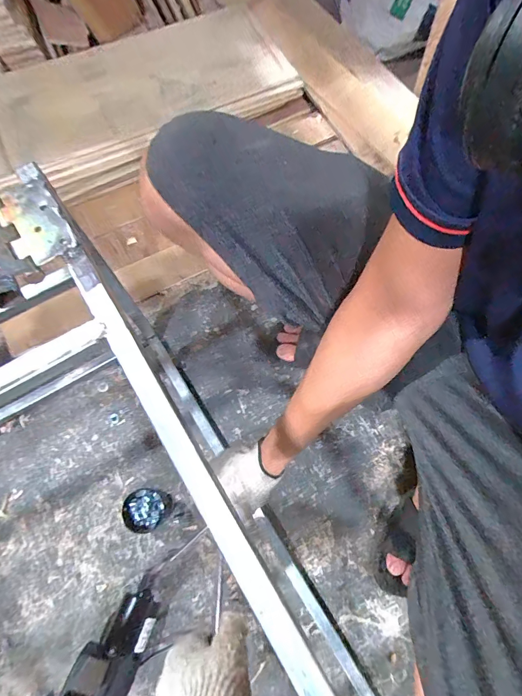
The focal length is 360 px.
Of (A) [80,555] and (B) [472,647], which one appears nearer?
(B) [472,647]

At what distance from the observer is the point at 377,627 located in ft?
1.683

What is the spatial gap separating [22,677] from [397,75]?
125.9cm

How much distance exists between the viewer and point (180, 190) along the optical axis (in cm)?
29.4

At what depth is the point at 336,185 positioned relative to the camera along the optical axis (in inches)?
12.62

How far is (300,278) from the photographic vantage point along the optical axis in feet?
1.133

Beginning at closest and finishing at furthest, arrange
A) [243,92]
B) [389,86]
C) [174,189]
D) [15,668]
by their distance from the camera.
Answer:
[174,189] → [15,668] → [243,92] → [389,86]

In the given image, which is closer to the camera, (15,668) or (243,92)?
(15,668)

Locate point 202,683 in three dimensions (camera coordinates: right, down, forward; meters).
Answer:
(-0.040, 0.240, 0.255)

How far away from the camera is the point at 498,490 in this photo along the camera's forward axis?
0.928 ft

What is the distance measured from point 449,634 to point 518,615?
0.046m

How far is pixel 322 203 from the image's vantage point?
0.320 m

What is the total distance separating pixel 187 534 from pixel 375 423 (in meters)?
0.352

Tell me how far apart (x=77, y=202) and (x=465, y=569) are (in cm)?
80.2

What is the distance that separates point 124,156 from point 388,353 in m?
0.637

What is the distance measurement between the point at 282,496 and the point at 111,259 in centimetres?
52.5

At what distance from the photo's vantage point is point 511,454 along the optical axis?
1.002 ft

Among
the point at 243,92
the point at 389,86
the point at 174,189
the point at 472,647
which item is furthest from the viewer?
the point at 389,86

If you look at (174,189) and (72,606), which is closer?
(174,189)

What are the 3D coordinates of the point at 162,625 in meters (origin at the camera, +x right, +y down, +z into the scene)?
(-0.140, 0.403, 0.524)

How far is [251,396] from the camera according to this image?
0.635 metres

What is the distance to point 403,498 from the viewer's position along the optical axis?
56.9 cm

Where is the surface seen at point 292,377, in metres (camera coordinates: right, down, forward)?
(0.058, 0.055, 0.642)
